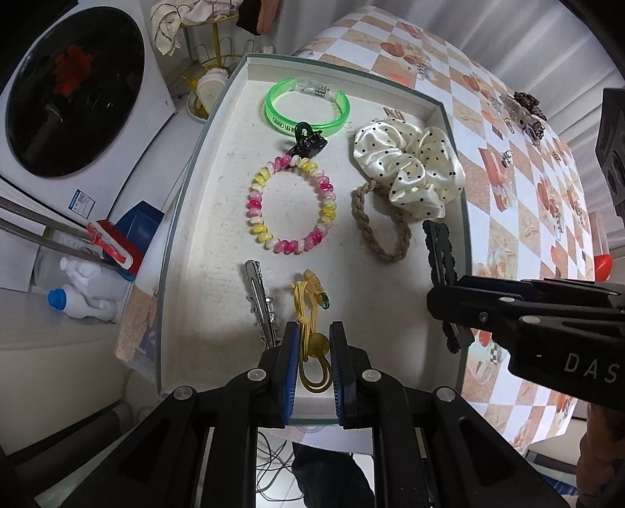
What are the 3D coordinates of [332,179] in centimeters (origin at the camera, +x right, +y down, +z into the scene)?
(1.4, -6.9, 18.2)

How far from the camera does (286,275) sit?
16.4 cm

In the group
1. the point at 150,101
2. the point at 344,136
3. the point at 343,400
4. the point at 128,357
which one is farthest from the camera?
the point at 150,101

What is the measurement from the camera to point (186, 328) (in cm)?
14.8

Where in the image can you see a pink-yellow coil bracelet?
(291, 203)

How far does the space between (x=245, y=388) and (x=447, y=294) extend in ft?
0.34

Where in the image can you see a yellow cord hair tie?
(309, 328)

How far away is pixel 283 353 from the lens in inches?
3.67

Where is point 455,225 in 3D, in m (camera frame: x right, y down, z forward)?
(0.118, -0.035, 0.177)

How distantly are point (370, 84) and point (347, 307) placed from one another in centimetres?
21.8

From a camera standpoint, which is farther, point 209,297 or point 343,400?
point 209,297

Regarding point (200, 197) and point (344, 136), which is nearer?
point (200, 197)

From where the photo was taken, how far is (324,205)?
6.88 inches

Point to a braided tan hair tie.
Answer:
(381, 231)

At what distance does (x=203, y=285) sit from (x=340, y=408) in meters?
0.12

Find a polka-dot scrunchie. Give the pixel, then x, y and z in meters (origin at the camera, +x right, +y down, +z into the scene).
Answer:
(410, 168), at (0.072, -0.074, 0.161)

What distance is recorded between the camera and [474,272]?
201 mm

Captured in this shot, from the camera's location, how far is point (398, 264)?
181 mm

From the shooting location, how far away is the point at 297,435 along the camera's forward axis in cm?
15.1

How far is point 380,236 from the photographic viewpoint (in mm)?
181

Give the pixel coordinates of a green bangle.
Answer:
[307,106]

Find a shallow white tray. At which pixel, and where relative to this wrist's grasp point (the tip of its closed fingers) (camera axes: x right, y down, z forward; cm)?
[219, 129], offset (-7.8, -14.7, 3.3)

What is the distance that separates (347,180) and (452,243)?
10.3 cm
